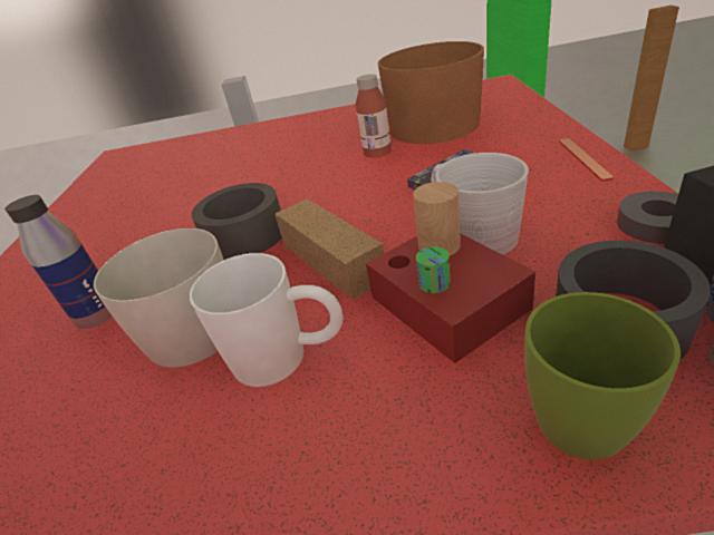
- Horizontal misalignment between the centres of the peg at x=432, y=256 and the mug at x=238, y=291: 15 centimeters
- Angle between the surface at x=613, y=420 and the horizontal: 85°
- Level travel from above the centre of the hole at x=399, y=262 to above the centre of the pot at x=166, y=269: 21 centimeters
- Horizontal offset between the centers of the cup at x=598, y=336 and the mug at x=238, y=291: 25 centimeters
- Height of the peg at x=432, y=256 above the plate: 3 centimeters
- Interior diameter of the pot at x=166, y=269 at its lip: 10 centimeters
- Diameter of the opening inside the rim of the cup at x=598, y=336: 7 centimeters
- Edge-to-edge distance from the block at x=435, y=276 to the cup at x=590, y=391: 6 centimeters
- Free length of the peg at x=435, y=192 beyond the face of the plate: 6 centimeters
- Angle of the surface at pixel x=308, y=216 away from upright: 90°
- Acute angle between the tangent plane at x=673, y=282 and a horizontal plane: 90°
